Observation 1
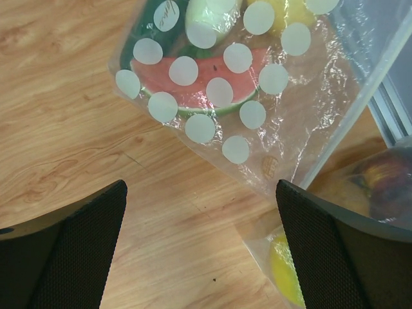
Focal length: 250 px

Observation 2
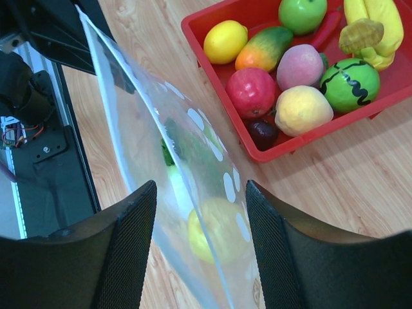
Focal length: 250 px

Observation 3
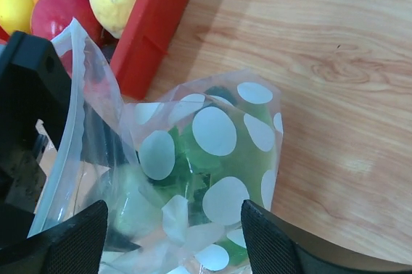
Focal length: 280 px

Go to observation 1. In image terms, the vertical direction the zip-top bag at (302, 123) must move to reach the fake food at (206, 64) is up.
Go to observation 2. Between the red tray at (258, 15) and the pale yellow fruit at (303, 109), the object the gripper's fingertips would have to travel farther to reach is the red tray.
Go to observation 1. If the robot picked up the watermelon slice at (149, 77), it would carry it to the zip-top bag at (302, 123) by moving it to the right in the frame.
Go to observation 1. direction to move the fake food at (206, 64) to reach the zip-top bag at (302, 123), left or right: right
